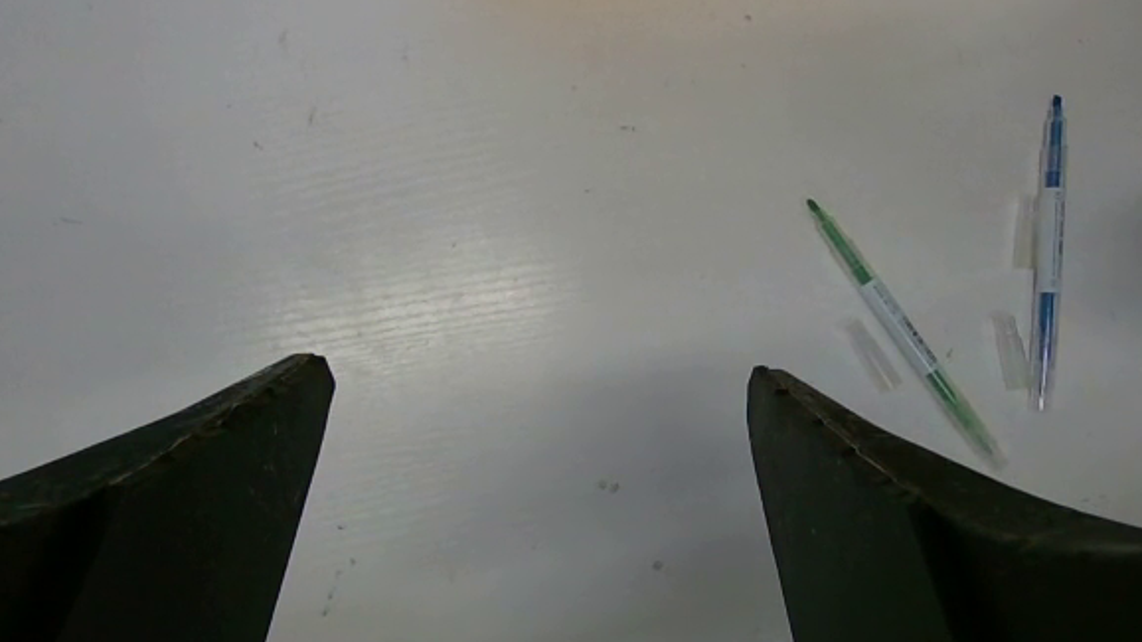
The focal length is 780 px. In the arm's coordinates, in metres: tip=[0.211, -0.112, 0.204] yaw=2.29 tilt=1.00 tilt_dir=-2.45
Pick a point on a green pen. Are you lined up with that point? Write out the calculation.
Green pen: pixel (878, 299)
Where the gripper would land if it went straight down: (531, 382)
Gap right in the picture ≈ 0.154 m
Gap up in the picture ≈ 0.038 m
Picture right, in the arm's axes = (cos(yaw), sin(yaw)) = (cos(2.29), sin(2.29)) = (-0.659, 0.752)
Picture up, in the arm's axes = (-sin(yaw), cos(yaw)) = (-0.752, -0.659)
Move = gap right × picture right + gap up × picture up = 0.154 × (-0.659, 0.752) + 0.038 × (-0.752, -0.659) = (-0.130, 0.091) m
Target = tip + move = (0.211, -0.112) + (-0.130, 0.091) = (0.081, -0.021) m
Length of the move = √((-0.130)² + 0.091²) = 0.159 m
Lined up (within 0.02 m)? 0.159 ≥ 0.02, so no
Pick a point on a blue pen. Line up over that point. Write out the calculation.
Blue pen: pixel (1050, 206)
Where the gripper would land if it went straight down: (531, 382)
Gap right in the picture ≈ 0.237 m
Gap up in the picture ≈ 0.081 m
Picture right, in the arm's axes = (cos(yaw), sin(yaw)) = (cos(2.29), sin(2.29)) = (-0.659, 0.752)
Picture up, in the arm's axes = (-sin(yaw), cos(yaw)) = (-0.752, -0.659)
Move = gap right × picture right + gap up × picture up = 0.237 × (-0.659, 0.752) + 0.081 × (-0.752, -0.659) = (-0.217, 0.125) m
Target = tip + move = (0.211, -0.112) + (-0.217, 0.125) = (-0.006, 0.013) m
Length of the move = √((-0.217)² + 0.125²) = 0.250 m
Lined up before moving (within 0.02 m)? 0.250 ≥ 0.02, so no
